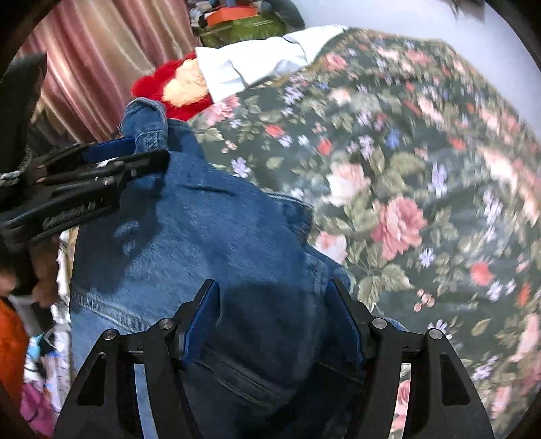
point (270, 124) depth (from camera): 22.5 cm
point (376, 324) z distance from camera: 7.0 cm
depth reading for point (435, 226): 13.3 cm
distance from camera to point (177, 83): 31.0 cm
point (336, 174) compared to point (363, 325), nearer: point (363, 325)
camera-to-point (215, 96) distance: 32.6 cm
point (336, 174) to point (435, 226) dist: 10.9 cm
